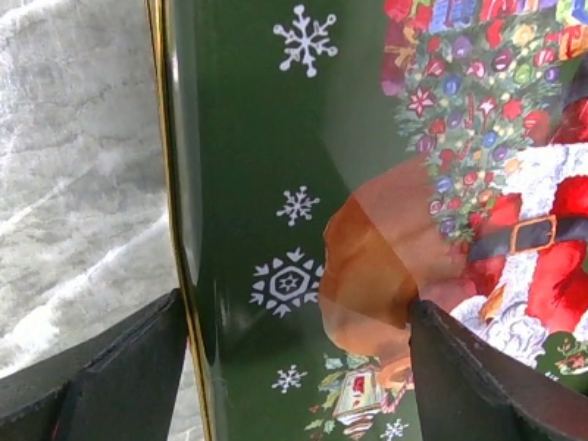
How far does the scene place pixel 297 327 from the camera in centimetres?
14.0

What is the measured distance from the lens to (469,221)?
5.49 inches

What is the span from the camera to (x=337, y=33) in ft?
0.34

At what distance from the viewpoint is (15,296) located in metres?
0.18

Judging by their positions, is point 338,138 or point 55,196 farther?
point 55,196

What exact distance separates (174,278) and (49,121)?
0.07 metres

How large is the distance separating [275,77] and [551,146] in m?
0.07

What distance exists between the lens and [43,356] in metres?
0.20

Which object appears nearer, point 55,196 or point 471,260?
point 471,260

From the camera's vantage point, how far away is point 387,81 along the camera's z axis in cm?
11.3

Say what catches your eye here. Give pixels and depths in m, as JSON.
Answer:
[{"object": "Santa lid", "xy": [294, 77], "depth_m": 0.107}]

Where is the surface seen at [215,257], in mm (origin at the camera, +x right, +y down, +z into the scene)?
(-17, 8, 123)

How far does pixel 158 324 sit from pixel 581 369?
146 mm

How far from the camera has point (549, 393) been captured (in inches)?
3.30

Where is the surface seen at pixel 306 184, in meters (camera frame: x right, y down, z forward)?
(0.003, -0.007, 0.120)

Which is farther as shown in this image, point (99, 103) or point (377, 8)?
point (99, 103)

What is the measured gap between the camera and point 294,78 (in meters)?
0.11

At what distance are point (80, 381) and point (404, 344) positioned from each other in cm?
9.2
